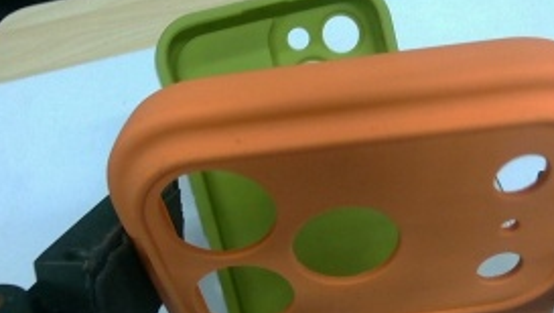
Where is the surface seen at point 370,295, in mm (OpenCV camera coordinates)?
(17, 25, 77)

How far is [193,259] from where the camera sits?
7.4 cm

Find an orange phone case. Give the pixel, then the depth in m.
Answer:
[414, 155], 0.058 m

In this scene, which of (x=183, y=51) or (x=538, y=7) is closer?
(x=183, y=51)

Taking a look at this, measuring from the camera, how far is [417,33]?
0.25m

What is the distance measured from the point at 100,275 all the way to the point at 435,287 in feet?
0.18

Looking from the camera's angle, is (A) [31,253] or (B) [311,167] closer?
(B) [311,167]

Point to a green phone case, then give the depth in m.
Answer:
[234,37], 0.137 m

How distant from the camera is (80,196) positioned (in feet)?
0.78

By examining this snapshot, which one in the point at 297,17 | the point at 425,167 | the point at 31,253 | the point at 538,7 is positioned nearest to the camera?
the point at 425,167

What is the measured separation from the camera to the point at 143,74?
0.28 m

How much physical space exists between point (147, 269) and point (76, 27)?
0.31m

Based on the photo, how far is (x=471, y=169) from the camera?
0.06 metres

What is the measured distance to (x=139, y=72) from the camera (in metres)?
0.28

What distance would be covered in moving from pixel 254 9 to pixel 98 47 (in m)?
0.23

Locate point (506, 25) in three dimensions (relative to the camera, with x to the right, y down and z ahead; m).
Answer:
(0.134, -0.077, 0.247)

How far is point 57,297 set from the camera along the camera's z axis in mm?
68

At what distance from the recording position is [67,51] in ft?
1.08
